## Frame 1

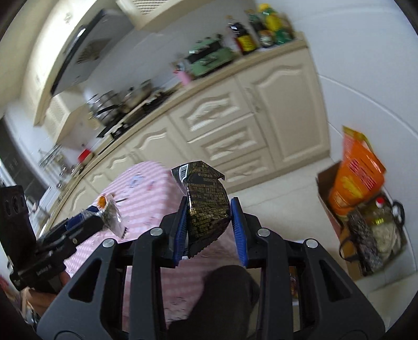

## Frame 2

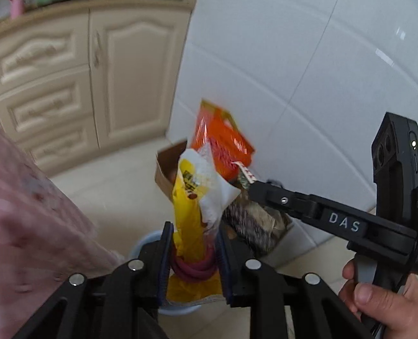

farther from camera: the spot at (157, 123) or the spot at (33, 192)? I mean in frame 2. the spot at (157, 123)
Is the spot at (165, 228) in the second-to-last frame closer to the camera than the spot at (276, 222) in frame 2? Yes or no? yes
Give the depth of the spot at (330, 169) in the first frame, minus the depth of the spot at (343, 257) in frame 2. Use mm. 147 mm
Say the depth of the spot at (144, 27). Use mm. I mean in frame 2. 571 mm
